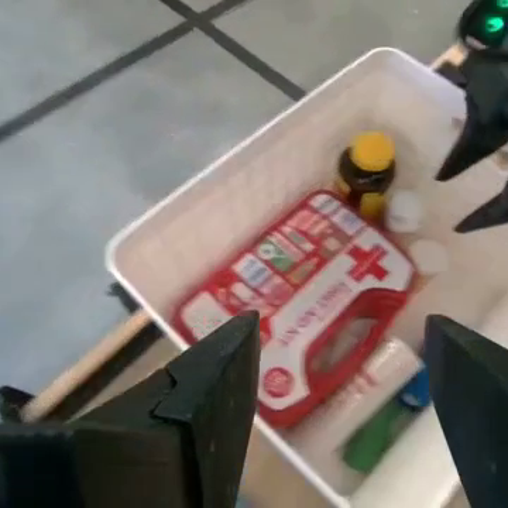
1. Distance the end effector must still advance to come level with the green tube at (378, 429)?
11.2 in
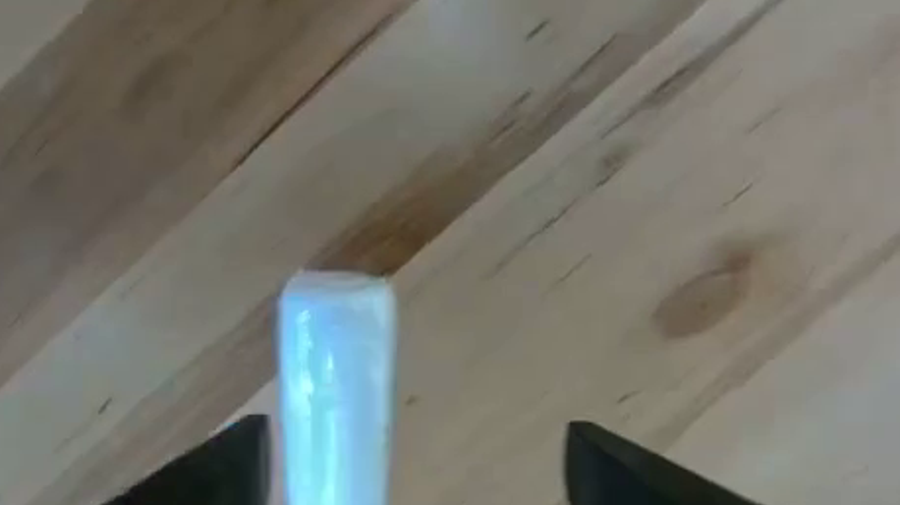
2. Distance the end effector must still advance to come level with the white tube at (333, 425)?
1.2 in
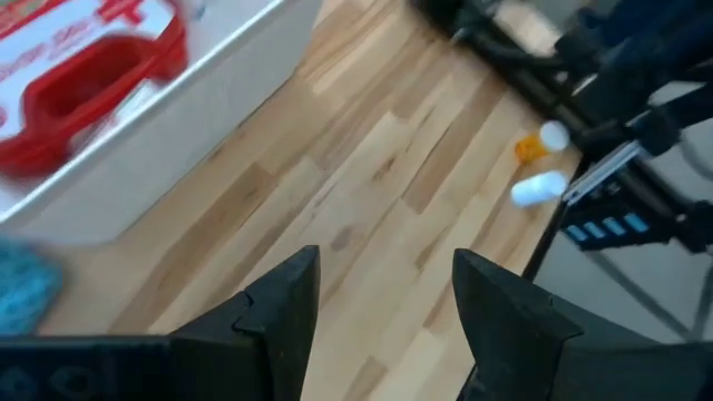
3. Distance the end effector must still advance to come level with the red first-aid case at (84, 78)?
11.3 in
